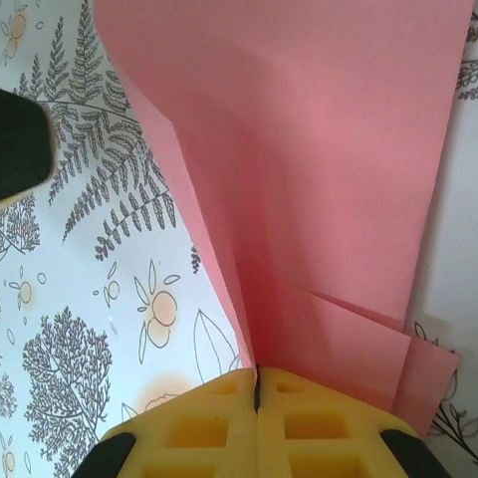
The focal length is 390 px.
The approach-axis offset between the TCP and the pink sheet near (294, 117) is 0.027 m.
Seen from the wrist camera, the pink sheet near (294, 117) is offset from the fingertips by 0.009 m right.
